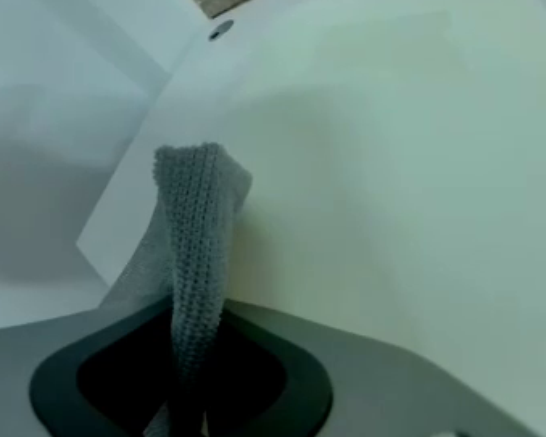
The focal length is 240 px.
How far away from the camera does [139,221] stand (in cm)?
28.7

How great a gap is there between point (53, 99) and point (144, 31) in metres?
0.25

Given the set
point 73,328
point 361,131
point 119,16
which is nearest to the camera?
point 73,328

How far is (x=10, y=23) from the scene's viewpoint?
0.538ft

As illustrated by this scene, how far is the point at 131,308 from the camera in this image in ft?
0.26

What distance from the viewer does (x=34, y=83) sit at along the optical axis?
23.7cm

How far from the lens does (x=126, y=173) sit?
0.36 metres

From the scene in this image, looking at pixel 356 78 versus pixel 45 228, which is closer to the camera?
pixel 356 78

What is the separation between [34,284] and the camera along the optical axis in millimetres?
324

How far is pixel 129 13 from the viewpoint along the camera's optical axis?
329 millimetres

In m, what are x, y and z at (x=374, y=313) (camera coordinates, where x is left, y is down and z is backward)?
(-0.066, 0.061, -0.158)

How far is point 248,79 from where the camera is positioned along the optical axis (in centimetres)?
30.0

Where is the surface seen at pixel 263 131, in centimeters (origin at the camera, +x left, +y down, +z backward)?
(0.7, -9.2, -25.2)

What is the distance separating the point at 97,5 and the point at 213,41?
0.825 feet

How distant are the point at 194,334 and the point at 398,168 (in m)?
0.17

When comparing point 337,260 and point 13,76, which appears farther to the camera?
point 13,76

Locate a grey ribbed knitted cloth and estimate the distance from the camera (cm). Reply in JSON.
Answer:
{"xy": [195, 228], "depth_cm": 7.9}

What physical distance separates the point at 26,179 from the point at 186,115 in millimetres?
313
